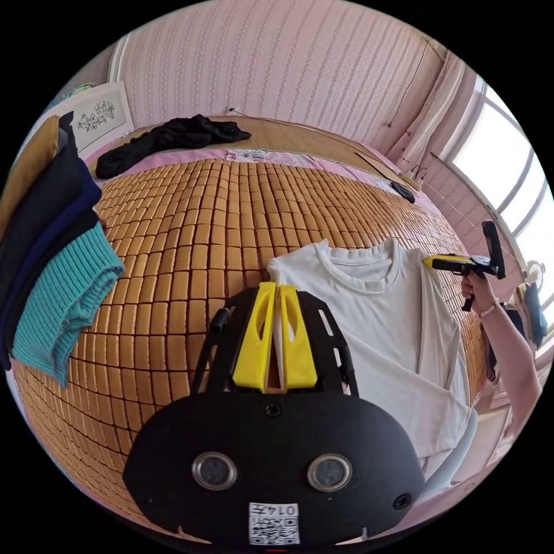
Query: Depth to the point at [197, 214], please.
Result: ~0.259m
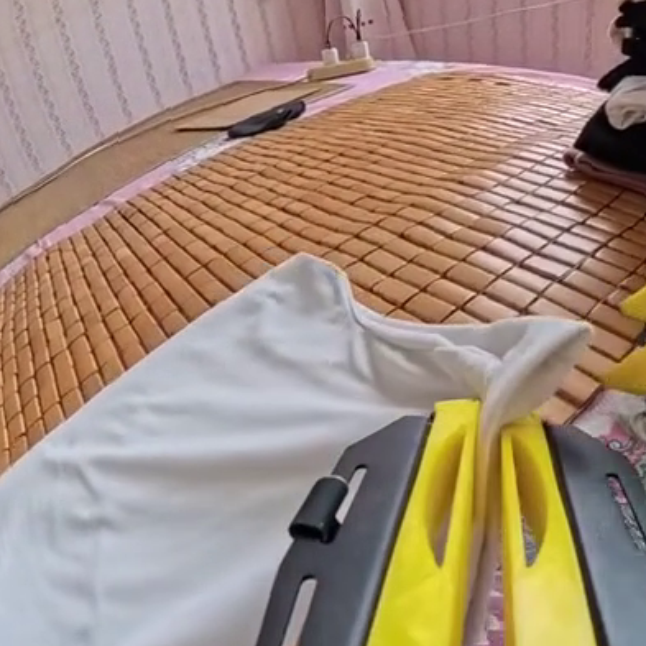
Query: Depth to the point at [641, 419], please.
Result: ~0.234m
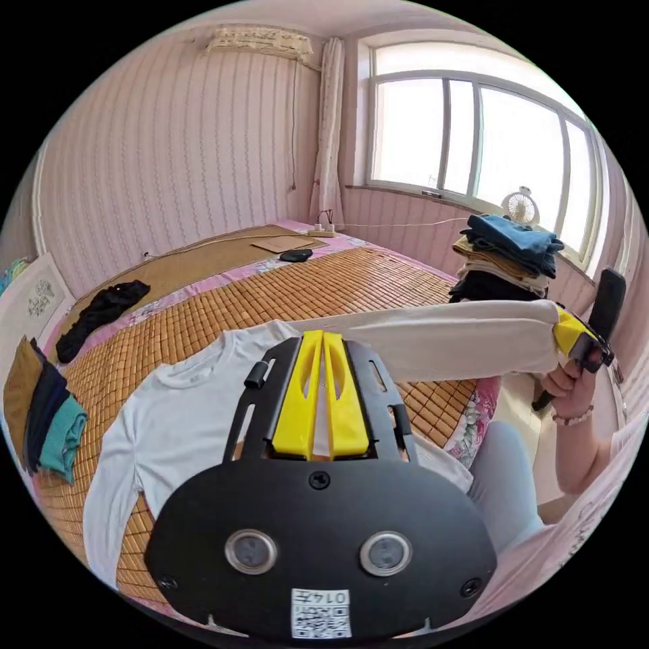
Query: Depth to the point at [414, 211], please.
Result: ~1.397m
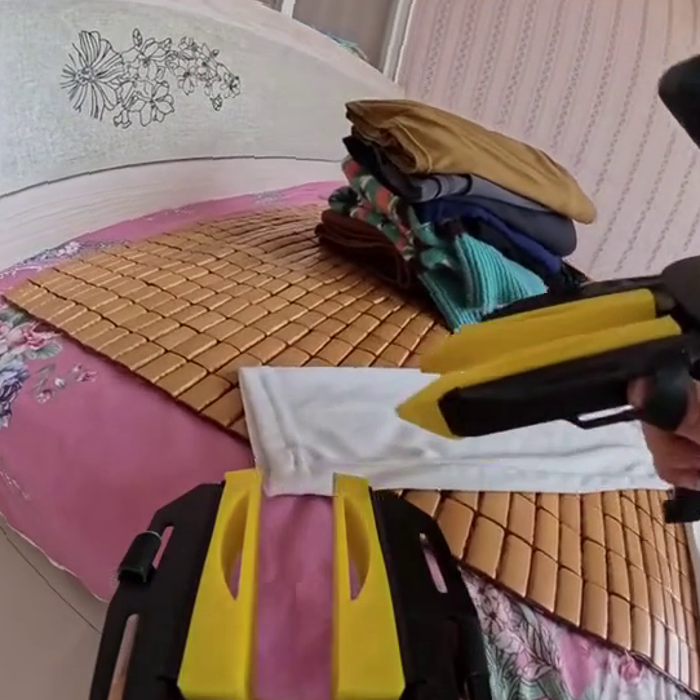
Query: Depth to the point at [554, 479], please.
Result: ~0.292m
